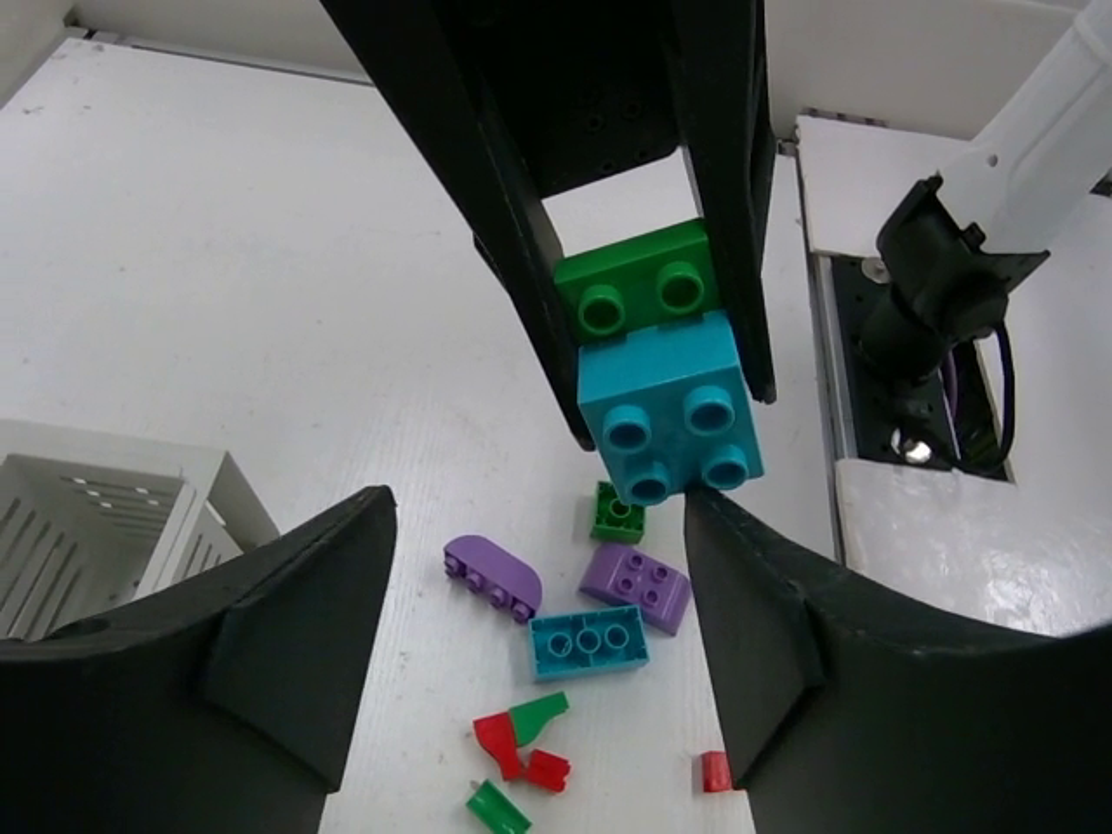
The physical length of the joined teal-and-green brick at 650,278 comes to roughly 30 millimeters.
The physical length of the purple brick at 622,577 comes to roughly 61 millimeters.
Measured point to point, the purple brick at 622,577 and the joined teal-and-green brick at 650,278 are 286 millimeters apart.
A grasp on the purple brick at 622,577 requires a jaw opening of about 30 millimeters.
